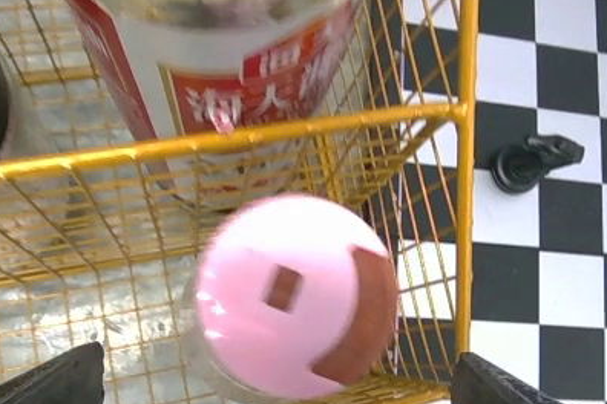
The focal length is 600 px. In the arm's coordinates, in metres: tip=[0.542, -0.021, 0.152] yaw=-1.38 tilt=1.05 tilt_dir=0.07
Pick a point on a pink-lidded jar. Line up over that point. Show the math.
Pink-lidded jar: pixel (295, 316)
Going straight down, the gripper lands at: (276, 362)
Offset right in the picture ≈ -0.002 m
Offset up in the picture ≈ 0.007 m
Picture right, in the arm's axes = (cos(yaw), sin(yaw)) = (cos(-1.38), sin(-1.38)) = (0.190, -0.982)
Picture up, in the arm's axes = (-sin(yaw), cos(yaw)) = (0.982, 0.190)
Move = offset right × picture right + offset up × picture up = -0.002 × (0.190, -0.982) + 0.007 × (0.982, 0.190) = (0.006, 0.003) m
Goal = tip + move = (0.542, -0.021) + (0.006, 0.003) = (0.548, -0.018) m
Length of the move = √(0.006² + 0.003²) = 0.007 m
Lined up before the move (within 0.02 m)? 0.007 < 0.02, so yes
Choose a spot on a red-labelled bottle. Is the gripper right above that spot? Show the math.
Red-labelled bottle: pixel (226, 13)
Going straight down, the gripper lands at: (276, 362)
Offset right in the picture ≈ -0.019 m
Offset up in the picture ≈ 0.058 m
Picture right, in the arm's axes = (cos(yaw), sin(yaw)) = (cos(-1.38), sin(-1.38)) = (0.190, -0.982)
Picture up, in the arm's axes = (-sin(yaw), cos(yaw)) = (0.982, 0.190)
Move = offset right × picture right + offset up × picture up = -0.019 × (0.190, -0.982) + 0.058 × (0.982, 0.190) = (0.053, 0.030) m
Goal = tip + move = (0.542, -0.021) + (0.053, 0.030) = (0.595, 0.009) m
Length of the move = √(0.053² + 0.030²) = 0.061 m
Lined up (within 0.02 m)? 0.061 ≥ 0.02, so no
